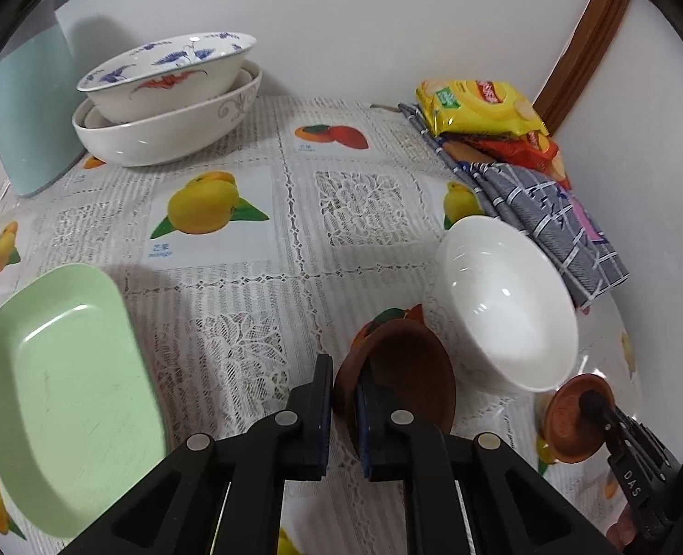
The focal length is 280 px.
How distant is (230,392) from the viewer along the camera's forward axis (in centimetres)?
13.7

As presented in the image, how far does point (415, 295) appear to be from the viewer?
201mm

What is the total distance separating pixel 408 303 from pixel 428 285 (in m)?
0.042

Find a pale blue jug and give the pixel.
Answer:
[28,109]

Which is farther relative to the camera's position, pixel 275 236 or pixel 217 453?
pixel 275 236

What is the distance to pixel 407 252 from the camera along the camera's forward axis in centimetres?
22.1

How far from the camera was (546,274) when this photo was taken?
17.5 centimetres

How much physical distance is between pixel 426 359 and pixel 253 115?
1.041 feet

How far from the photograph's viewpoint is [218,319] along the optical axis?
156mm

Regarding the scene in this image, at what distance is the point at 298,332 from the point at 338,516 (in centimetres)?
11.2

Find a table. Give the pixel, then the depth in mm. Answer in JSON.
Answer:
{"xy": [364, 201], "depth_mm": 238}

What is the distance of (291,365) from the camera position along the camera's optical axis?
0.506ft

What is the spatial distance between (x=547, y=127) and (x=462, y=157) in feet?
1.244

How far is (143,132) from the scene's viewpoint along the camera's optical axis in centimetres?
14.9

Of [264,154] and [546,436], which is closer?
[546,436]

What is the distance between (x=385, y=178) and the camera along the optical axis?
0.257 meters

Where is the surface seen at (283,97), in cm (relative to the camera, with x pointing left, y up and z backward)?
(7.9, 25.1, -33.0)

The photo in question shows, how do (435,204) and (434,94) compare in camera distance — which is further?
(434,94)

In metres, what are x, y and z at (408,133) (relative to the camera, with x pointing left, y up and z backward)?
(-0.090, 0.195, -0.342)
